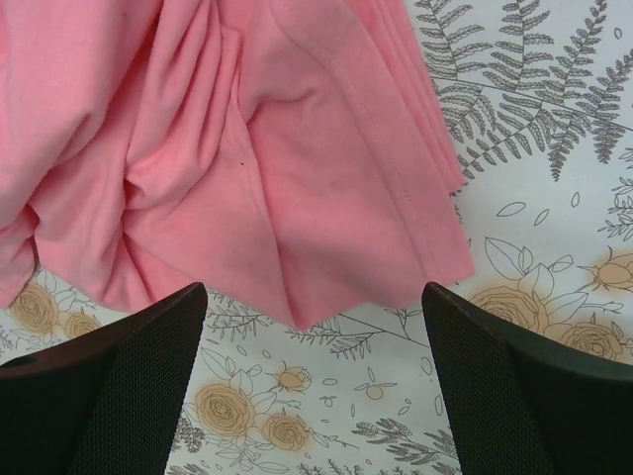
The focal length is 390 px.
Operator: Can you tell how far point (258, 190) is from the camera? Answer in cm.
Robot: 18.5 centimeters
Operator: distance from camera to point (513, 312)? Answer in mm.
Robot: 187 millimeters
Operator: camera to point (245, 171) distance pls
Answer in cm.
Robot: 18.4 centimeters
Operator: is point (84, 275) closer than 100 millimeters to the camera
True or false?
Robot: false
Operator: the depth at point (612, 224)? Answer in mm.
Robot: 168 millimeters
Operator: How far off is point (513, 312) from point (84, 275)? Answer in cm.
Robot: 21.7 centimeters
